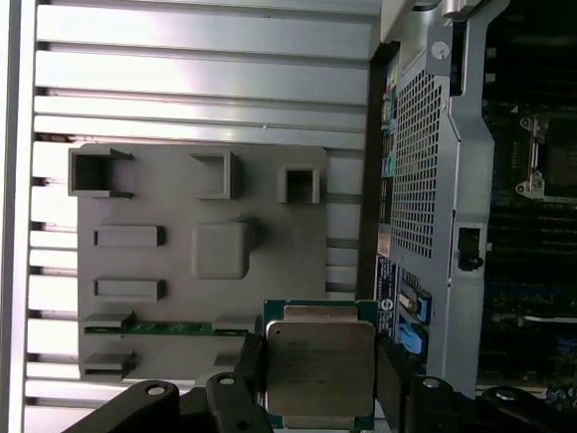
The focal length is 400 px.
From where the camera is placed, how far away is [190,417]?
0.332 feet

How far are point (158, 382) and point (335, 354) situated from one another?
72mm

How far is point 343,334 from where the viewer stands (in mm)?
151

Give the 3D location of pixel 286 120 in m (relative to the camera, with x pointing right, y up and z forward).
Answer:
(-0.002, 0.084, 0.347)

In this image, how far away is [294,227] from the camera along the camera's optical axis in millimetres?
346

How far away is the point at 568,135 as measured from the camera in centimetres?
32.3

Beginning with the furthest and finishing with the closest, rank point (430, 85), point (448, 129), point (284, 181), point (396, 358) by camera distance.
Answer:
point (284, 181)
point (430, 85)
point (448, 129)
point (396, 358)

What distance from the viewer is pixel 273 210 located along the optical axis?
1.131 ft

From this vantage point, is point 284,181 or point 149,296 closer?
point 284,181

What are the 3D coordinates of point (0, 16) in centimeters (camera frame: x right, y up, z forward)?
(-25.3, 17.5, 34.7)

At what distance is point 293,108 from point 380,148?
83mm

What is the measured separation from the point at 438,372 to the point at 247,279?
19.4cm

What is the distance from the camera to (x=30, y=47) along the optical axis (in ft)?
1.140

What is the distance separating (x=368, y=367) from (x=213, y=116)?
0.263m

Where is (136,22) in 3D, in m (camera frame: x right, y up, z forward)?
(-0.133, 0.171, 0.346)

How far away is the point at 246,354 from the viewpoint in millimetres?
136

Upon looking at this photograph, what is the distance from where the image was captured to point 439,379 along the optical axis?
11.2cm

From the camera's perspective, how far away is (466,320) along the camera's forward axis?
0.181 m

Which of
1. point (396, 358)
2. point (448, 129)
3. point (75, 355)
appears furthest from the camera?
point (75, 355)

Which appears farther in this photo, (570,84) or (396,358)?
(570,84)

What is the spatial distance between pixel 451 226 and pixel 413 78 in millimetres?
119

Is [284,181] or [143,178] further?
[143,178]

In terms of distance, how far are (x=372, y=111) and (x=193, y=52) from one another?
16.5 cm
